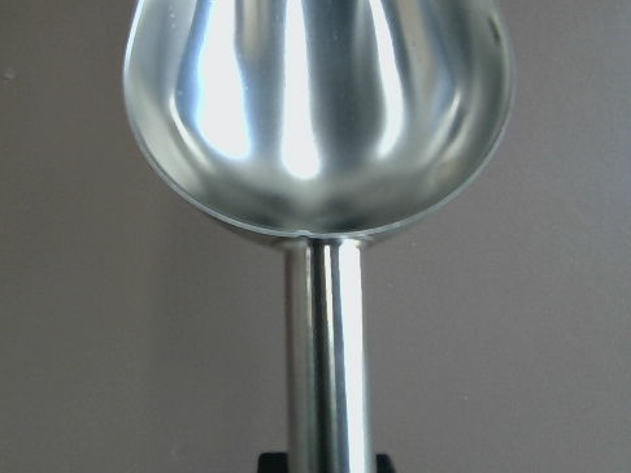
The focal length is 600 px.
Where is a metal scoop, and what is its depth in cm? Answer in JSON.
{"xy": [318, 63], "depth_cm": 17.9}
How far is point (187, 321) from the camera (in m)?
0.345
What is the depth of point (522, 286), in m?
0.350
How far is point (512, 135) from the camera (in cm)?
34.6
